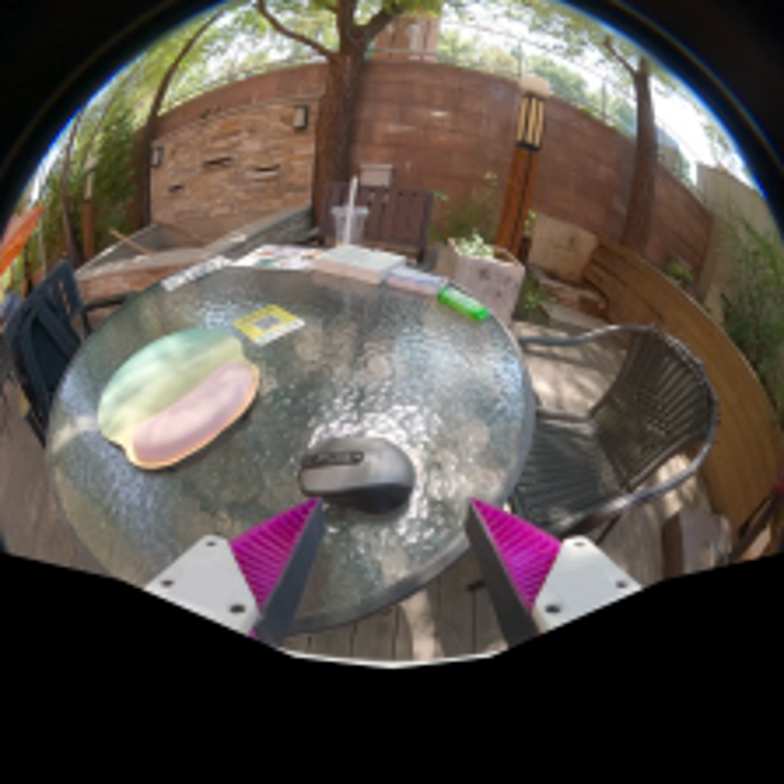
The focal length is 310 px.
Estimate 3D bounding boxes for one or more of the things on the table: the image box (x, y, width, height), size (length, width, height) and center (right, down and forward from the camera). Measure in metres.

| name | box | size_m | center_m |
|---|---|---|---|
| black computer mouse | [298, 438, 118, 76] | [0.089, 0.050, 0.033] | [-0.028, 0.066, 0.233] |

